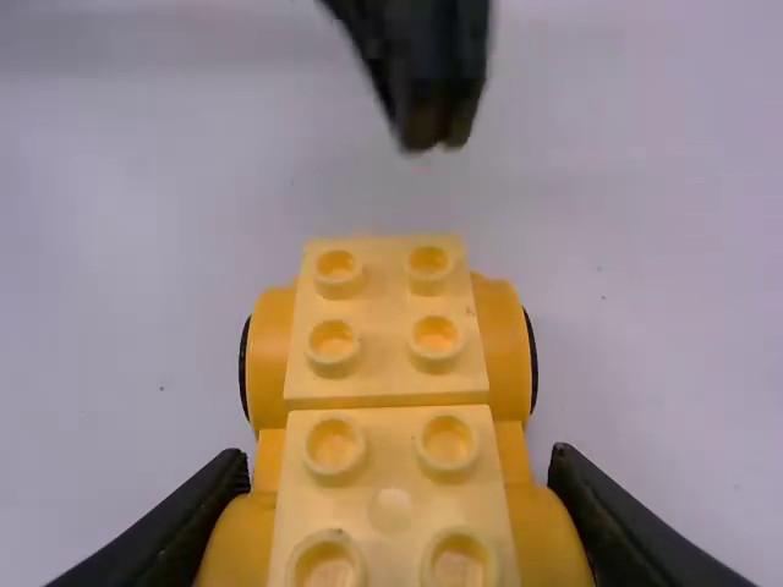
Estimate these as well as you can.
**If I'm looking through this camera, how far away is the studded yellow car at (379, 330), in cm? Round it. Return JSON.**
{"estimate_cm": 8}

**What up/down adjustment of the end effector, in its own frame, centers it on the studded yellow car at (379, 330), in cm? Round it. Return JSON. Use signs: + is up.**
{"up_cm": 3}

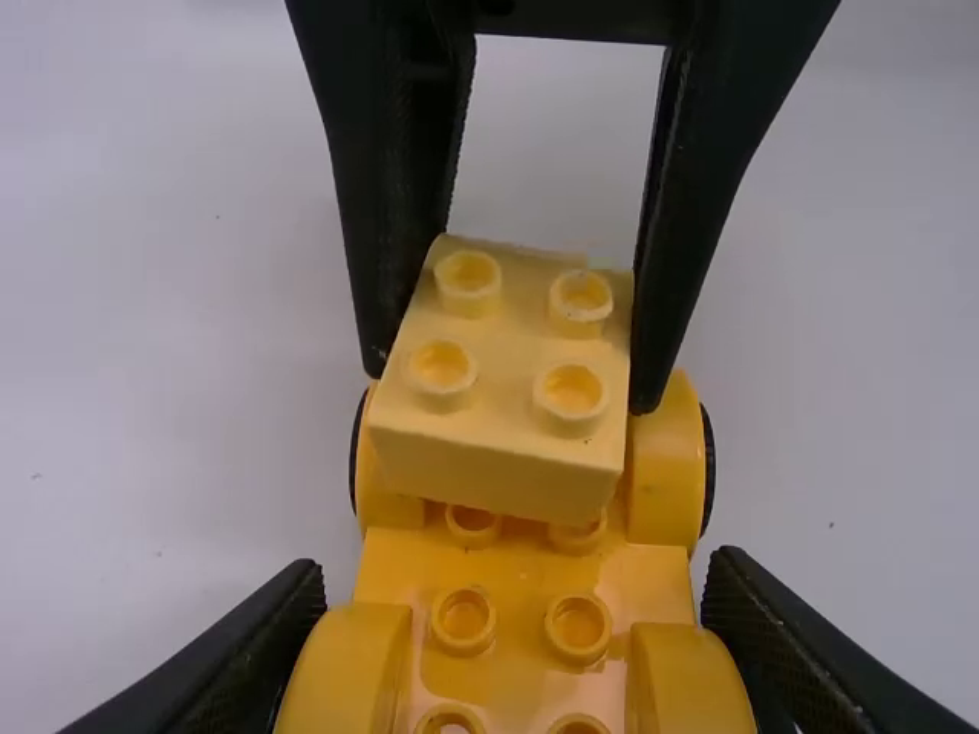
**If I'm looking through this camera, how far away is the pale yellow block at (505, 369), in cm? Round it. Return JSON.**
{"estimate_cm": 8}

**What up/down adjustment of the end effector, in its own frame, centers it on the pale yellow block at (505, 369), in cm? Round it. Return JSON. Use signs: + is up.**
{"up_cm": 4}

